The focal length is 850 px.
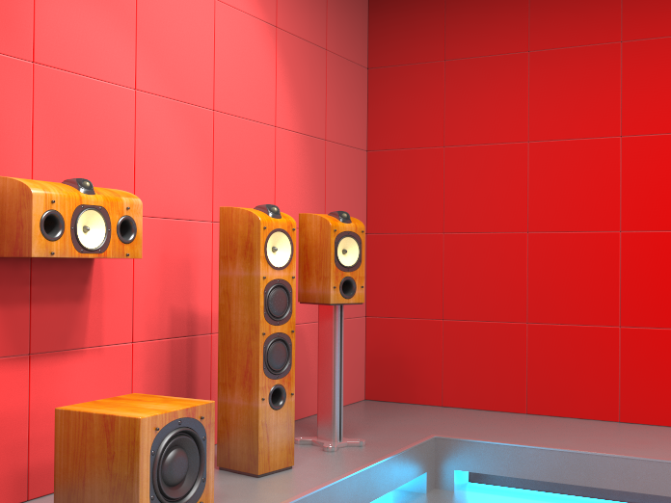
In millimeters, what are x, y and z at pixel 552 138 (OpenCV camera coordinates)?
(1183, -617, 4604)

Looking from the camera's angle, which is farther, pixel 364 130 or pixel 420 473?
pixel 364 130

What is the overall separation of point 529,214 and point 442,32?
1.19 meters

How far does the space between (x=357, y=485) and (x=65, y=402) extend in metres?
1.15

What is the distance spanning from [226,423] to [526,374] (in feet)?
6.41

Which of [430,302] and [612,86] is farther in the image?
[430,302]

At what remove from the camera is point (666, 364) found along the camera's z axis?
4294mm

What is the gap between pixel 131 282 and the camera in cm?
340

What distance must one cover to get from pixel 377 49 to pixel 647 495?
2.92m

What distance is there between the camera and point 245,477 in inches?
129

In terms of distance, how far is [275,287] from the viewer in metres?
3.34

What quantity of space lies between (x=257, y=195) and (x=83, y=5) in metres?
1.28

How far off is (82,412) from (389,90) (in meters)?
3.04

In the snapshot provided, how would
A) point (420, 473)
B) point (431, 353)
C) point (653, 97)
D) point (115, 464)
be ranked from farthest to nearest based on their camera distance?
1. point (431, 353)
2. point (653, 97)
3. point (420, 473)
4. point (115, 464)

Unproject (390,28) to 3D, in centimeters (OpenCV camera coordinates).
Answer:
(33, -133, 510)

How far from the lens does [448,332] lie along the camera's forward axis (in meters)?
4.88

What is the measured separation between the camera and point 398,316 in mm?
5038

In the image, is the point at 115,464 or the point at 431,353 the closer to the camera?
the point at 115,464

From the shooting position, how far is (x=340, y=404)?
12.6 feet

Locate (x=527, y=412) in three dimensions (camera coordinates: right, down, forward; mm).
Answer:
(1057, 887, 4648)

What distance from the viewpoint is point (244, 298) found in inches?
131

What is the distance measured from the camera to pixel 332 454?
12.1 feet

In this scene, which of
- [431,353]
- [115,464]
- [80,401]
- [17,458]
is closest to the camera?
[115,464]
